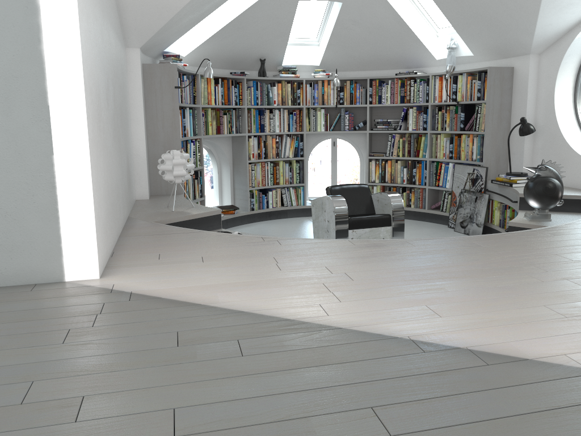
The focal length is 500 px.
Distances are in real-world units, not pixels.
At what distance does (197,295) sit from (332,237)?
10.3 ft

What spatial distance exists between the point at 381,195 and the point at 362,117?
7.88ft

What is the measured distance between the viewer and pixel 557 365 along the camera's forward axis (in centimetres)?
161

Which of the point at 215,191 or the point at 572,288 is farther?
the point at 215,191

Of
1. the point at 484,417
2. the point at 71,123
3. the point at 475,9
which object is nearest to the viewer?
the point at 484,417

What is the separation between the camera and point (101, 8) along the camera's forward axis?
3173 mm

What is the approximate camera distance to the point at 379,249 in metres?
3.04

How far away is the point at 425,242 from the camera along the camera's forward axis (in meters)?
3.20

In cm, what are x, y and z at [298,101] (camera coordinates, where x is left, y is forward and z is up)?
(-12, 735, 148)

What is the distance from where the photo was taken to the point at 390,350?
1.73 meters

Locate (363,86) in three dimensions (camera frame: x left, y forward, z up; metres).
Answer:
(-1.10, 7.61, 1.77)

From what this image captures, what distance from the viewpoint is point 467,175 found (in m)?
6.44

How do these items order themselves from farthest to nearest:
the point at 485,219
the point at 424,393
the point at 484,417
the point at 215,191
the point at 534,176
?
the point at 215,191 > the point at 485,219 > the point at 534,176 > the point at 424,393 > the point at 484,417

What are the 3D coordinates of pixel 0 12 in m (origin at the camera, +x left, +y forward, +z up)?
(1.31, 2.27, 0.86)

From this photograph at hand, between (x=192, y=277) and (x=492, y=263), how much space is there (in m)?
1.60

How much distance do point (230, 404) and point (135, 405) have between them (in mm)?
267

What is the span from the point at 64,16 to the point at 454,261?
2.32 meters

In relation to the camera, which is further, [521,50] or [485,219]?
[485,219]

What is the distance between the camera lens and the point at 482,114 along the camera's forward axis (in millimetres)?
6201

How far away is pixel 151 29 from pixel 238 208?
3.01 m

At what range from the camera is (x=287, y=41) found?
6.93 meters

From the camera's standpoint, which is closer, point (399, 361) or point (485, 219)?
point (399, 361)

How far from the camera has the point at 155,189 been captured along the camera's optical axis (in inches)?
211
